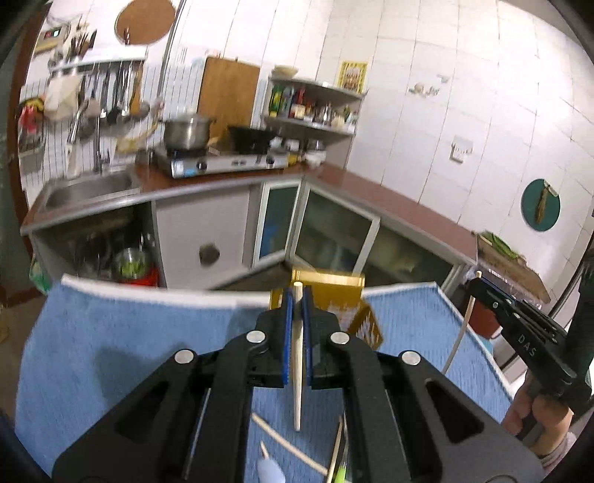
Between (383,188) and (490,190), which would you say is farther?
(383,188)

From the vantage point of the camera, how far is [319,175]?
4.685ft

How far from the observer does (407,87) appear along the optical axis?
4.143ft

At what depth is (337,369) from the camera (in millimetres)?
66

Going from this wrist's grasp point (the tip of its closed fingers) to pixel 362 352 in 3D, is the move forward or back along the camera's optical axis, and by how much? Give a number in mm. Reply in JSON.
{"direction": "back", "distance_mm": 62}

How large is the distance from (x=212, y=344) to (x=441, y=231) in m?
1.184

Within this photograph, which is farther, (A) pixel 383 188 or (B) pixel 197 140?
(A) pixel 383 188

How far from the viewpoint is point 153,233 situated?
0.855 meters

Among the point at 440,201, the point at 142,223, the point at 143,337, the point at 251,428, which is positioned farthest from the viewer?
the point at 440,201

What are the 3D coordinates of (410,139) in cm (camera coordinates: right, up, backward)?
(81.0, 69.1, -138.6)

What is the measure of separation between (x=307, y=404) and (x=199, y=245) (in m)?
1.034

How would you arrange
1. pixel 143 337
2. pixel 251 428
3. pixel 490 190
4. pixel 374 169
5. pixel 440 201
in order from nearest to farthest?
1. pixel 251 428
2. pixel 143 337
3. pixel 490 190
4. pixel 440 201
5. pixel 374 169

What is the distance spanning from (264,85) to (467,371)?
1928 millimetres

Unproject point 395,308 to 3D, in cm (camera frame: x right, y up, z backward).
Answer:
(24.2, -17.5, -50.9)

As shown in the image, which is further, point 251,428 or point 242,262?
point 242,262

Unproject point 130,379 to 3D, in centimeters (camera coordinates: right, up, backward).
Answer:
(-25.0, -21.4, -22.5)

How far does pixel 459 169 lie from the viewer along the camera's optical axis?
3.940 feet

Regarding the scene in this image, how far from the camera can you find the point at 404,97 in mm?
1307

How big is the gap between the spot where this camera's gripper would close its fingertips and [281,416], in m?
0.254

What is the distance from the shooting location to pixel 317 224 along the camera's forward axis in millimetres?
1456

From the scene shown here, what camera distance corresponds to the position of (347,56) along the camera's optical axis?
4.818ft

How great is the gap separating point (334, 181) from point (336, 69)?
111.6 cm

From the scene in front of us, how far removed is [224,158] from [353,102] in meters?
1.191

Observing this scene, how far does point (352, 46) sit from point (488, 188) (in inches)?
60.79

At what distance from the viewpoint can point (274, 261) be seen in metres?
1.624

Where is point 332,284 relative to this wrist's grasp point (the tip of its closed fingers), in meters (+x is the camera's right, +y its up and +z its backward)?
(0.048, -0.028, -0.170)

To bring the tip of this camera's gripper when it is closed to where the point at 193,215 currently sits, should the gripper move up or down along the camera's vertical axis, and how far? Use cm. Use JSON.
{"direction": "up", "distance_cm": 13.7}
